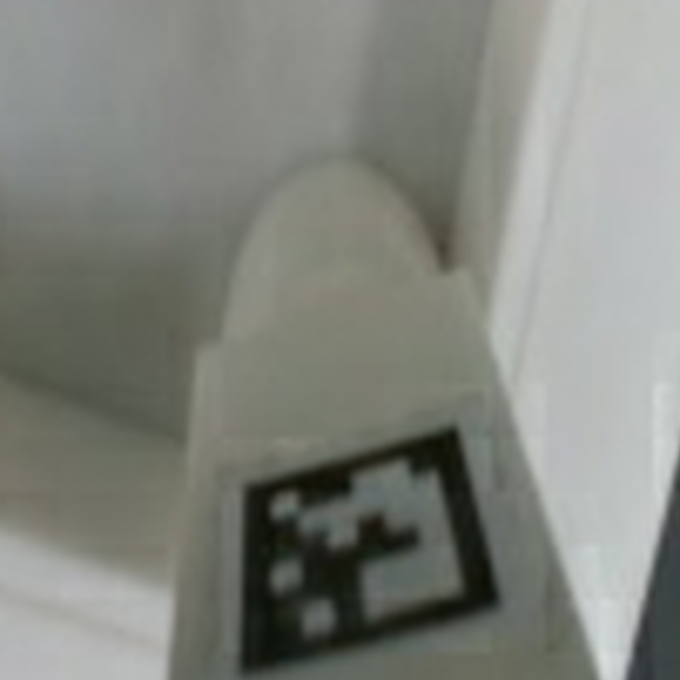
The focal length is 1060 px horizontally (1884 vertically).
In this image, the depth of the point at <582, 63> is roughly 12 centimetres.
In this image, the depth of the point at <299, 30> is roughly 15 centimetres.
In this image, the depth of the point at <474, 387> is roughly 10 centimetres.
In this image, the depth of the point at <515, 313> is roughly 13 centimetres.
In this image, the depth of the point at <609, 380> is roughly 13 centimetres.
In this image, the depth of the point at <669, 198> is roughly 12 centimetres.
